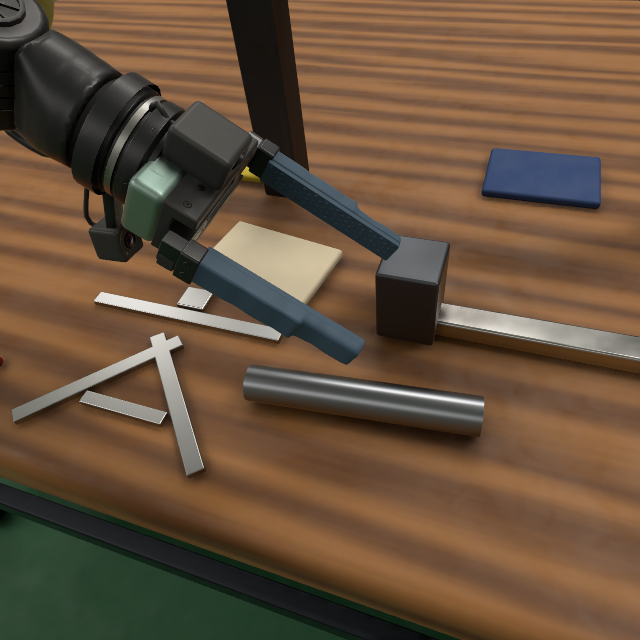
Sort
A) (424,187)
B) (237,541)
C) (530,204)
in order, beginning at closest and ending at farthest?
(237,541) < (530,204) < (424,187)

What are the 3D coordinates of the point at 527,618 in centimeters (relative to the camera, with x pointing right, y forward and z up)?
(12.2, 30.6, -17.6)

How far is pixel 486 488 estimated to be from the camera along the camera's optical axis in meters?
0.359

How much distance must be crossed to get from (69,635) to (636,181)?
49.52 inches

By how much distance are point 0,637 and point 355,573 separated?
1104 millimetres

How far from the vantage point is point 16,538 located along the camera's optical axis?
1.195m

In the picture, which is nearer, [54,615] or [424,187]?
[424,187]

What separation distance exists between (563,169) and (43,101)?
52.1cm

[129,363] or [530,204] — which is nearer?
[129,363]

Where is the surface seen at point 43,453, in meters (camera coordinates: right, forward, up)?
(-0.219, 0.411, -0.106)

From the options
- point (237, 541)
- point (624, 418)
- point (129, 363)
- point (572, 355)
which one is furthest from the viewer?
point (129, 363)

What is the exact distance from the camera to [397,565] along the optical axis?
1.089ft

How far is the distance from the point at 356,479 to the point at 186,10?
3.568 ft

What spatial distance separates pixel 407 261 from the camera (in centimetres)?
40.8

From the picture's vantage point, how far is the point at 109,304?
50.9 cm

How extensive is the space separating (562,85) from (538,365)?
499 millimetres

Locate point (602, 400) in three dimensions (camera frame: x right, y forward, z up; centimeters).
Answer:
(21.5, 39.5, -6.1)

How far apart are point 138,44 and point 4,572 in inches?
45.12

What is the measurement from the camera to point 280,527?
35.5 centimetres

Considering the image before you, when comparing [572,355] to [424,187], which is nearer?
[572,355]

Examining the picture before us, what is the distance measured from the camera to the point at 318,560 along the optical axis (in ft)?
1.117

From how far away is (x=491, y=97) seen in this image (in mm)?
720

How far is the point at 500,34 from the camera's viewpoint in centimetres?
85.6
